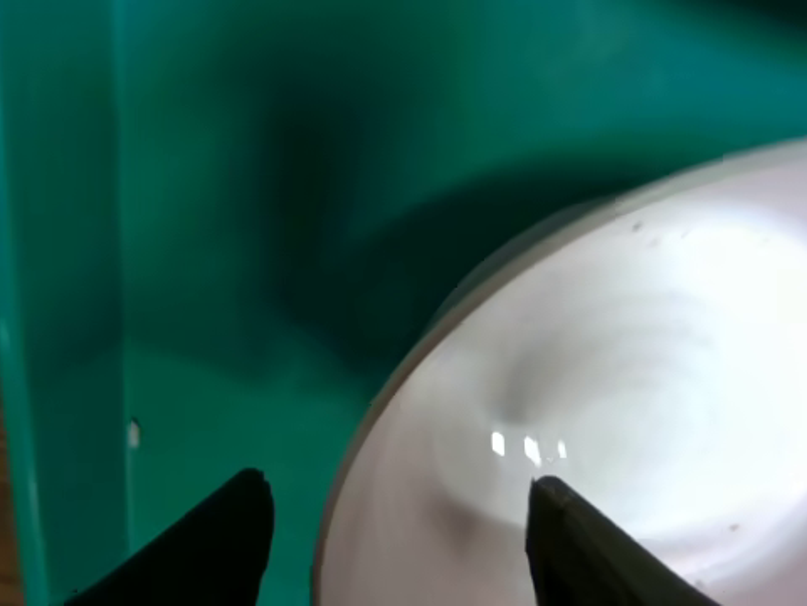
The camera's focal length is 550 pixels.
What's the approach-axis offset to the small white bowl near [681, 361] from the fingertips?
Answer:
0.020 metres
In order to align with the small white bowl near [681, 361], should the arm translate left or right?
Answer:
right
